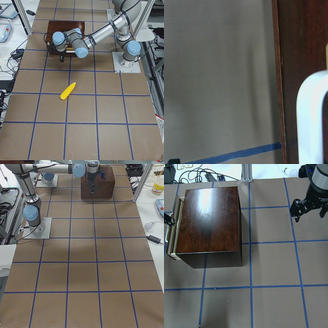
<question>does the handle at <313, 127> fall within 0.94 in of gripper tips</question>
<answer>No.</answer>
